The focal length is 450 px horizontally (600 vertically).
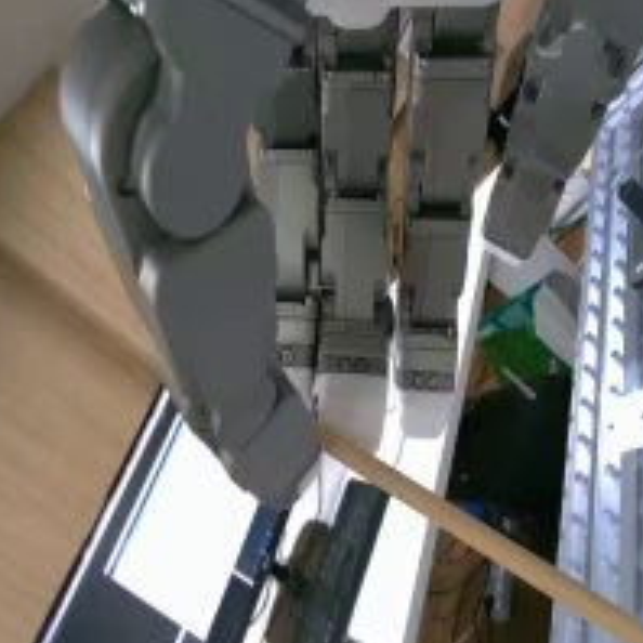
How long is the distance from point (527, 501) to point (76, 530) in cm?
219.8

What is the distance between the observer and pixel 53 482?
2.272 meters

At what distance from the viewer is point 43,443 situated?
2307 mm

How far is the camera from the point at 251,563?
867 mm

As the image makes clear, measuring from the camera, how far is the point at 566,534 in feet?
0.995

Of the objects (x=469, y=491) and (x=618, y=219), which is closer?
(x=618, y=219)

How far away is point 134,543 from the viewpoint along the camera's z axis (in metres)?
0.841

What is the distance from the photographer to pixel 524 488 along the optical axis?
0.882 m

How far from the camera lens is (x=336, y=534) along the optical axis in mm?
817

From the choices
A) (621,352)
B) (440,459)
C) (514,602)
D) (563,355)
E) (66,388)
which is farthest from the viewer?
(66,388)

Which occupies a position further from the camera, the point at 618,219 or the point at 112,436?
the point at 112,436

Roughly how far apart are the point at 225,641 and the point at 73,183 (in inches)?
92.32

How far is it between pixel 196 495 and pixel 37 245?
205.4cm

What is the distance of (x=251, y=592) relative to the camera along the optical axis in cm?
85.3

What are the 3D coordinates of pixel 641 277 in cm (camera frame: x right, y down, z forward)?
(25.2, -2.6, 34.1)

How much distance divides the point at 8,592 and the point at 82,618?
67.67 inches

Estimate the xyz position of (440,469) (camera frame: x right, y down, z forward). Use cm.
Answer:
(17.1, 16.0, 63.4)
